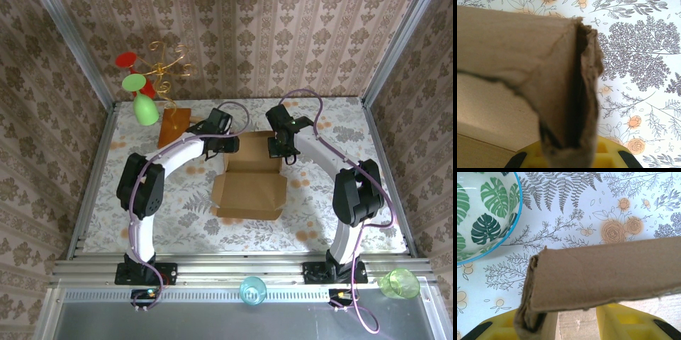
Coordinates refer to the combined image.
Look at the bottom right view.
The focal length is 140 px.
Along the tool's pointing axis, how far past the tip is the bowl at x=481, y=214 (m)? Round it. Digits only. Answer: 0.09
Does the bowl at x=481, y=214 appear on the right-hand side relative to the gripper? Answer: no
